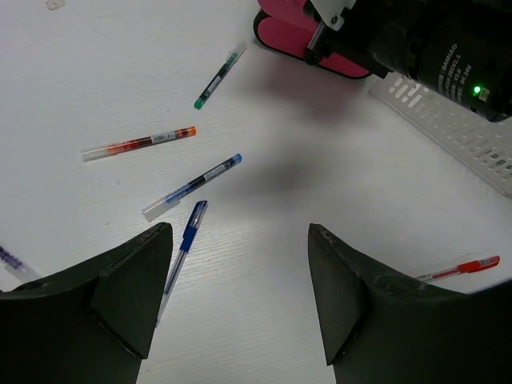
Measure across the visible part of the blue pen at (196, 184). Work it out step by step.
Actual size ≈ 14.1 cm
Opposite edges: (144, 216), (242, 158)
Apparent size = √((242 - 144)² + (216 - 158)²) = 114 px
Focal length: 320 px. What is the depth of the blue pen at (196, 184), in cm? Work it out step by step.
Distance = focal length · actual size / apparent size = 320 · 14.1 / 114 = 39.6 cm
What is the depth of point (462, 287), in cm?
40.2
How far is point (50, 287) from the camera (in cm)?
7.3
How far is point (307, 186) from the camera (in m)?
0.418
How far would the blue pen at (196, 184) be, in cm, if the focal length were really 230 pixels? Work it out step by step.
Distance = focal length · actual size / apparent size = 230 · 14.1 / 114 = 28.4 cm
